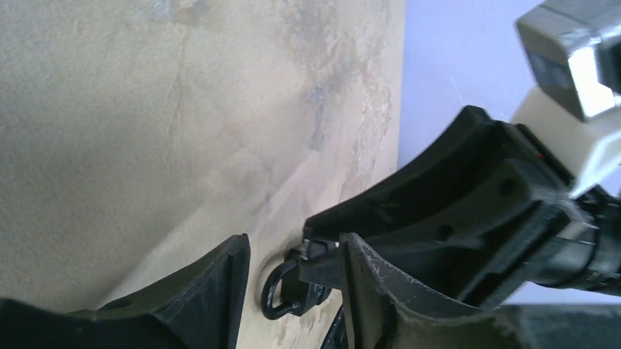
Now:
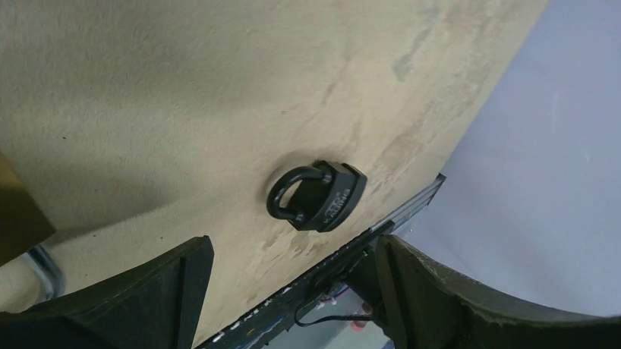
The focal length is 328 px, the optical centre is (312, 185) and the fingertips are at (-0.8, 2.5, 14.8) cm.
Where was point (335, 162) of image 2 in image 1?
[302, 242]
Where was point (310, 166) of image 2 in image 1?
[283, 262]
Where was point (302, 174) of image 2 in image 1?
[280, 274]
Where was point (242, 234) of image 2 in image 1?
[255, 346]
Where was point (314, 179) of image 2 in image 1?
[292, 269]
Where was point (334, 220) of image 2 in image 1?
[325, 290]
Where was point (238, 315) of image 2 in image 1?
out of view
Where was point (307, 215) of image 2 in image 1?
[301, 301]
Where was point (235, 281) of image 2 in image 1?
out of view
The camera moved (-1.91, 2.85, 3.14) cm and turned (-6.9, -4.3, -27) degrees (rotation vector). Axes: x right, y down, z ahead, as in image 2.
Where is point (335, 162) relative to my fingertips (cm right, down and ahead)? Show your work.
In image 1: (302, 242)
Lens distortion: small
Without the rotation = (302, 242) rotated by (6.9, 4.3, 27) degrees = (310, 198)
Parallax in y = 198 - 162 = 36 px
Pixels from centre = 198 - 185 = 13 px
Depth = (focal length · move down - pixels from centre · move ahead) / parallax = (328 · 2.85 - 13 · 3.14) / 36 = (934.8 - 40.82) / 36 = 893.98 / 36 = 24.8 cm
Right of the camera = (x - centre x) · depth / focal length = (335 - 312) · 24.8 / 328 = 1.7 cm
Down from the camera = (y - centre y) · depth / focal length = (162 - 185) · 24.8 / 328 = -1.7 cm
From the fingertips = (right, down, depth) - fingertips = (1.7, -1.7, 24.8) - (-0.8, 2.5, 14.8) = (2.5, -4.2, 10.0) cm
Between the fingers? no
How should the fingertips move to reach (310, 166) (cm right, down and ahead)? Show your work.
In image 1: (283, 262)
Lens distortion: small
Without the rotation = (283, 262) rotated by (6.9, 4.3, 27) degrees = (285, 207)
Parallax in y = 207 - 166 = 41 px
Pixels from centre = 207 - 185 = 22 px
Depth = (focal length · move down - pixels from centre · move ahead) / parallax = (328 · 2.85 - 22 · 3.14) / 41 = (934.8 - 69.08) / 41 = 865.72 / 41 = 21.1 cm
Right of the camera = (x - centre x) · depth / focal length = (310 - 312) · 21.1 / 328 = -0.1 cm
Down from the camera = (y - centre y) · depth / focal length = (166 - 185) · 21.1 / 328 = -1.2 cm
From the fingertips = (right, down, depth) - fingertips = (-0.1, -1.2, 21.1) - (-0.8, 2.5, 14.8) = (0.7, -3.7, 6.3) cm
Between the fingers? no
